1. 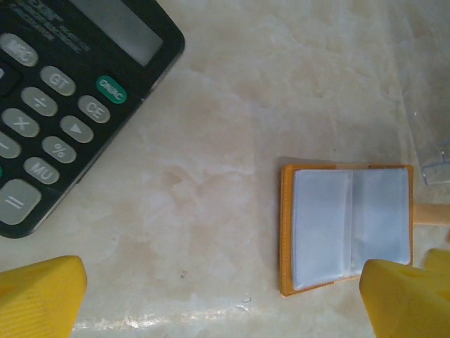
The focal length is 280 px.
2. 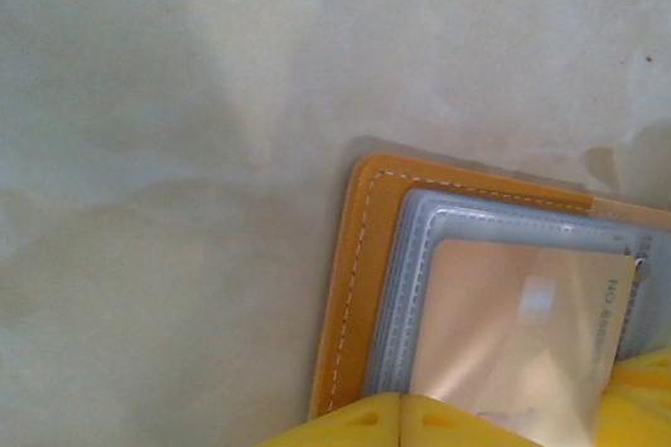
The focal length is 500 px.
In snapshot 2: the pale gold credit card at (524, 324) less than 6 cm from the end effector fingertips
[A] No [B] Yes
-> B
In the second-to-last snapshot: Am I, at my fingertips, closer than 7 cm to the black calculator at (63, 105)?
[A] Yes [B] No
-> B
